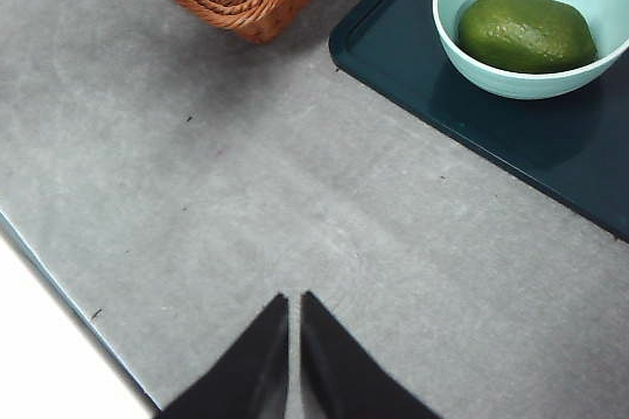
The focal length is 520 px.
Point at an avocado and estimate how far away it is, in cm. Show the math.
Pixel: (526, 33)
Endpoints: (460, 18), (595, 49)
Apparent size = √((595 − 460)² + (49 − 18)²) = 139 px
Real size ≈ 8.1 cm
Distance = focal length × real size / apparent size = 520 × 8.1 / 139 = 30.3 cm
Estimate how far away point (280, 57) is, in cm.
42.2
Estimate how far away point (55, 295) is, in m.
0.378
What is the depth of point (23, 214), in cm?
41.6
